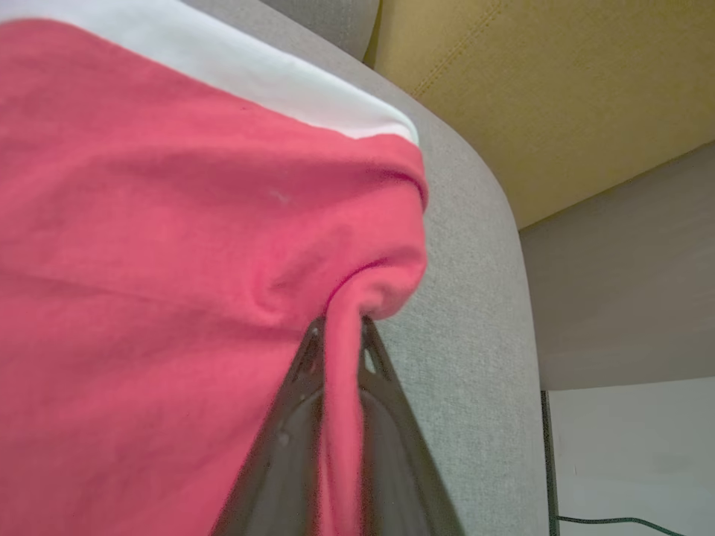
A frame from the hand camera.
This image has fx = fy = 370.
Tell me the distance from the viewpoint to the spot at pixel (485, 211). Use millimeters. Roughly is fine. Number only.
305
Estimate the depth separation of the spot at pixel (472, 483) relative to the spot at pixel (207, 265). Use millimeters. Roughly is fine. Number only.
53
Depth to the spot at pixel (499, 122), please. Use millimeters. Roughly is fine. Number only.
379
